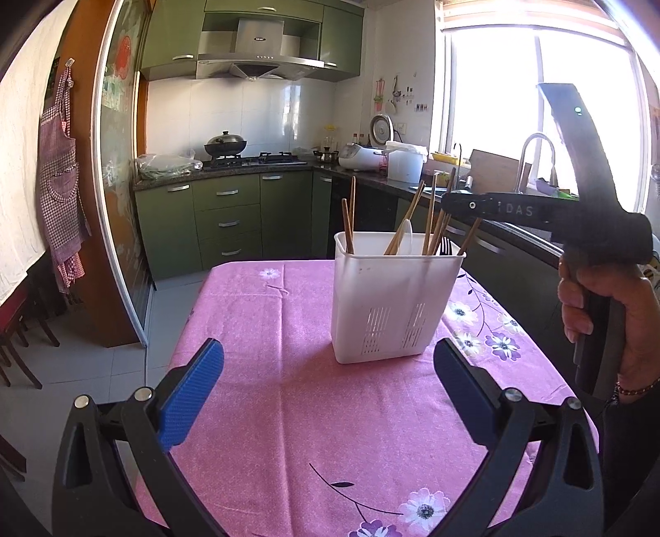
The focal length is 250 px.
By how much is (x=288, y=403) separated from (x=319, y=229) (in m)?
1.68

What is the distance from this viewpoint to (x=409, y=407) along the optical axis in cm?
25.5

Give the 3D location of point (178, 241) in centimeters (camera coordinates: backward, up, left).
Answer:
(-152.6, 20.1, 102.4)

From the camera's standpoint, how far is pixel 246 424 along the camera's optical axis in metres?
0.23

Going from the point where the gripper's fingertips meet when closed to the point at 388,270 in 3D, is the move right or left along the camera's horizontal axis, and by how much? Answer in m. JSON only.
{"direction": "right", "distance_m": 0.060}

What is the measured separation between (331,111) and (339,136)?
0.32 meters

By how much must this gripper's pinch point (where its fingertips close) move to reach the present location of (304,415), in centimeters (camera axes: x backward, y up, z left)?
(-11.4, -12.3, 2.5)

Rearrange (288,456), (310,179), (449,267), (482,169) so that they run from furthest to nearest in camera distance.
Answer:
(310,179) > (482,169) > (449,267) > (288,456)

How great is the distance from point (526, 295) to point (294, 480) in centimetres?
82.2

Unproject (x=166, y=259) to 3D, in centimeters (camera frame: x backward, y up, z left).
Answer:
(-153.3, 8.2, 113.8)

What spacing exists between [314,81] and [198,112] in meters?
1.10

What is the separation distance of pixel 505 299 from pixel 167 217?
6.109 feet

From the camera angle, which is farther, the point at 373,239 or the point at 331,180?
the point at 331,180

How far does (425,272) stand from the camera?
0.831ft

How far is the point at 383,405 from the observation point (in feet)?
0.85

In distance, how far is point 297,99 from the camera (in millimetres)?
1933

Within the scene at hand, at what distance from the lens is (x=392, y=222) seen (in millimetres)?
1174

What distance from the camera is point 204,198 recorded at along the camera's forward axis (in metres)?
1.49

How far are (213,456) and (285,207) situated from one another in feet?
5.79

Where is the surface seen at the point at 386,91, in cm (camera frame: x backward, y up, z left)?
(-160.2, 140.8, -46.5)

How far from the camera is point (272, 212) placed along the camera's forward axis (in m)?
1.78

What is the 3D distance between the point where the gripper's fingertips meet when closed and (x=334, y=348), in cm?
20.2

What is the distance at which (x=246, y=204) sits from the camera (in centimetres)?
166.0

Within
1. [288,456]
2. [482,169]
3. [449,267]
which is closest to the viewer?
[288,456]

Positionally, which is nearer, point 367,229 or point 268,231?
point 367,229

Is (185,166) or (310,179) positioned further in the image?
(310,179)

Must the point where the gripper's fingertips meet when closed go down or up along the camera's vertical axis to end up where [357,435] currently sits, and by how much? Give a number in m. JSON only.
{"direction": "down", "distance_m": 0.137}
